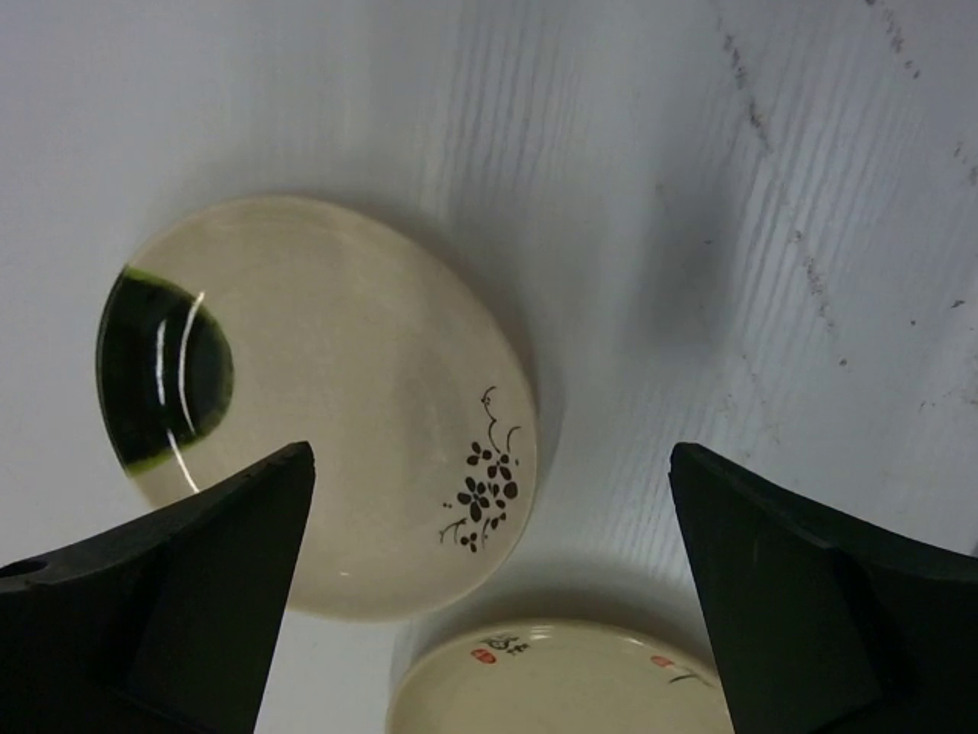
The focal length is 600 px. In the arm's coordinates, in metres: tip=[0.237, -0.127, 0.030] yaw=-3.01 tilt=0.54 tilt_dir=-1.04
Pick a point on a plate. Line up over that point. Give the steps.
Plate: pixel (566, 681)
Going straight down, the gripper lands at: (518, 402)
Offset right in the image ~ 0.018 m
Offset up in the image ~ -0.113 m
Image right, in the arm's axes = (cos(yaw), sin(yaw)) = (cos(-3.01), sin(-3.01)) = (-0.991, -0.131)
Image up, in the arm's axes = (-sin(yaw), cos(yaw)) = (0.131, -0.991)
Move = offset right * image right + offset up * image up = 0.018 * (-0.991, -0.131) + (-0.113) * (0.131, -0.991) = (-0.033, 0.110) m
Target = tip + move = (0.237, -0.127) + (-0.033, 0.110) = (0.204, -0.017) m
Distance to move = sqrt((-0.033)**2 + 0.110**2) = 0.115 m
Lined up to begin with (within 0.02 m)? 0.115 >= 0.02, so no
